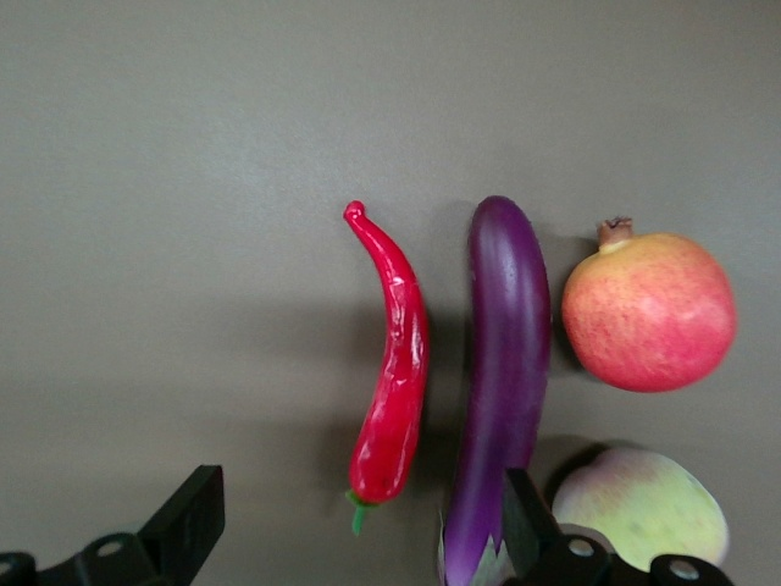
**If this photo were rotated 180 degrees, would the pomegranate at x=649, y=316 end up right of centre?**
No.

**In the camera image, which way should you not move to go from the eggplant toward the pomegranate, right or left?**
Left.

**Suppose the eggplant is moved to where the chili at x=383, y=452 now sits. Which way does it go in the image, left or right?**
Left.

